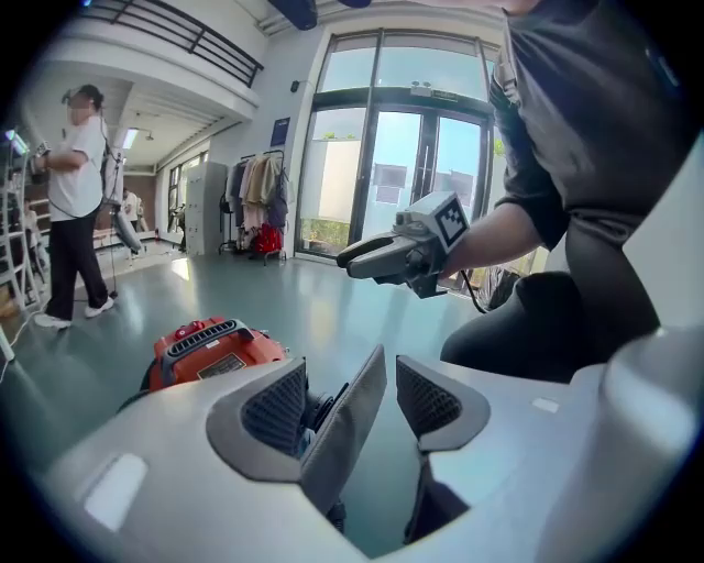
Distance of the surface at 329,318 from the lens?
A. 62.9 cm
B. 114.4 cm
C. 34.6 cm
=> B
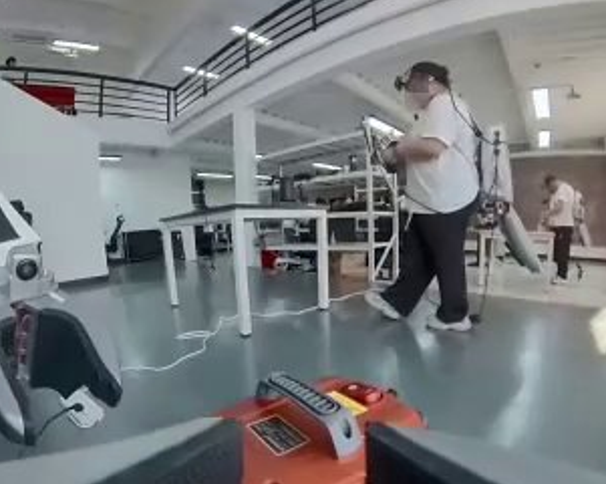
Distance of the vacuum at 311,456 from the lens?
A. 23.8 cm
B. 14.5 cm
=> A
